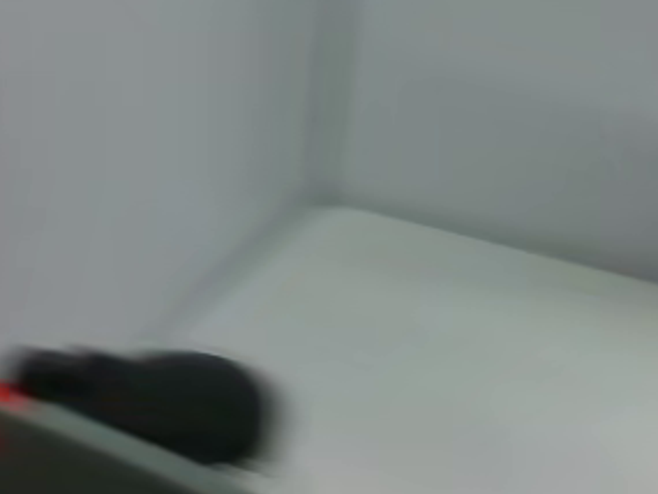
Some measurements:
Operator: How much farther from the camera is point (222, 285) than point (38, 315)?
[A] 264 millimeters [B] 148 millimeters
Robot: B
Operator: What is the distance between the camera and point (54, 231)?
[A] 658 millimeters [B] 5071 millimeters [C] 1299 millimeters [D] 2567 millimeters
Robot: A
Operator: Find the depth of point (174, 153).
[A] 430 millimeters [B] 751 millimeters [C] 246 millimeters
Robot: B
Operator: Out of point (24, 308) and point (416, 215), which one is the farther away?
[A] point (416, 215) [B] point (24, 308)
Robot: A
